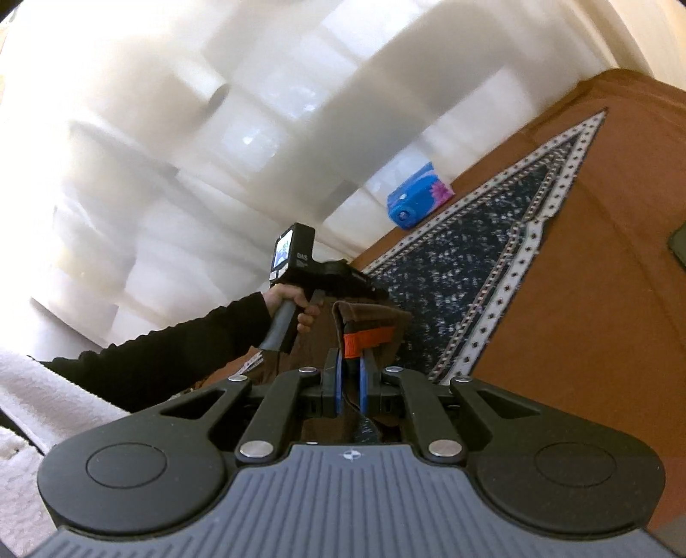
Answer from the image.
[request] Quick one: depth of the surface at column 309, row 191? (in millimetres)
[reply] Roughly 676 millimetres
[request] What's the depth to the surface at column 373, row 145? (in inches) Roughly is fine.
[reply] Roughly 24 inches
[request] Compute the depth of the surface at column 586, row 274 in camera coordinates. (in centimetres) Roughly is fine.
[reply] Roughly 26 centimetres
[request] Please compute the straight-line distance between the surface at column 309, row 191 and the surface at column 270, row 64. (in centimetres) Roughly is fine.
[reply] Roughly 29 centimetres
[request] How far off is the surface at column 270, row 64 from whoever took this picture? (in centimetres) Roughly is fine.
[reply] Roughly 49 centimetres
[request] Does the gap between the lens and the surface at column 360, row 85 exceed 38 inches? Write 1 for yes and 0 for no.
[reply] 0
